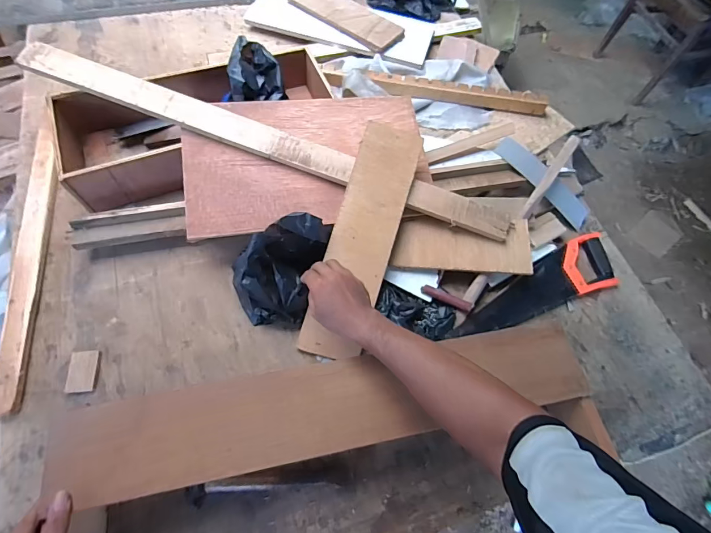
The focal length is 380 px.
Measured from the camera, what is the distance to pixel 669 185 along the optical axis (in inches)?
75.64

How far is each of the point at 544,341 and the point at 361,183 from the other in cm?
42.2

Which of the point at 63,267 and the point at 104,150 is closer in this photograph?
the point at 63,267

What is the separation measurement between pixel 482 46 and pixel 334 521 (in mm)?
1195

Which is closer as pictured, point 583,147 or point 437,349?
point 437,349

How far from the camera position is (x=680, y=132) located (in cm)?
202.6

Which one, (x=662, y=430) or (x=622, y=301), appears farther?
(x=622, y=301)

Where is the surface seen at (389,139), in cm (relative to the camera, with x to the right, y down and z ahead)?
(6.6, -24.6, 72.7)

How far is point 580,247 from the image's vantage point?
83.0 cm

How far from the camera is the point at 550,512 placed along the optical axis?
0.992 feet

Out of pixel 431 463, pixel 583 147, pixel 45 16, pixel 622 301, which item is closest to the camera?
pixel 431 463

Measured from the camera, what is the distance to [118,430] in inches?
20.26

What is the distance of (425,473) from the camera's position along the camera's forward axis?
0.632m

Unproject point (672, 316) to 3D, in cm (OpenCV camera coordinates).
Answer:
(138.4, 21.5, 165.6)

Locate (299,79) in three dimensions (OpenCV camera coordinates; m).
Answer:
(-0.138, -0.469, 0.941)

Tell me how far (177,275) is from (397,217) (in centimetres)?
43.9

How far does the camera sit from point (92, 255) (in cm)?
75.1

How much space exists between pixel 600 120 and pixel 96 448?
2.518 metres

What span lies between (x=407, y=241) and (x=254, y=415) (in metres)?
0.419

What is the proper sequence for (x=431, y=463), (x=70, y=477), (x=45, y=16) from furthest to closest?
(x=45, y=16)
(x=431, y=463)
(x=70, y=477)

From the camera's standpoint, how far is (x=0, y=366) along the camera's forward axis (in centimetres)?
61.9

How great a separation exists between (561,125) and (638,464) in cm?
122.3

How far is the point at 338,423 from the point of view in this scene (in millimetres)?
552
